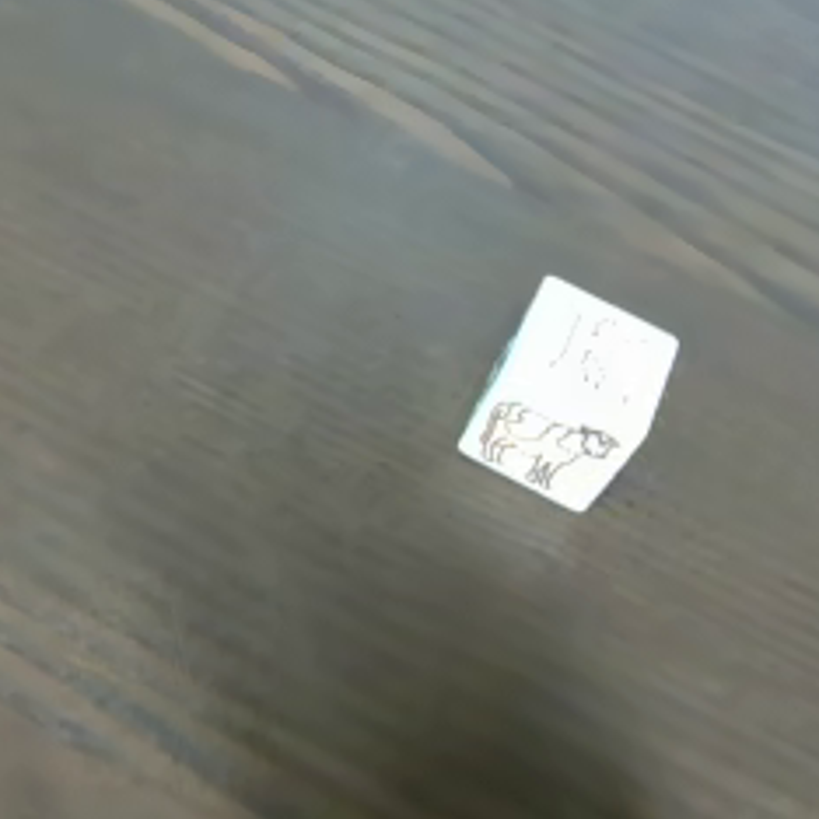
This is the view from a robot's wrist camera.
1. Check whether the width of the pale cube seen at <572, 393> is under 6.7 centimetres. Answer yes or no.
yes
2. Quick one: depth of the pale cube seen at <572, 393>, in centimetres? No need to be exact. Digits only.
22
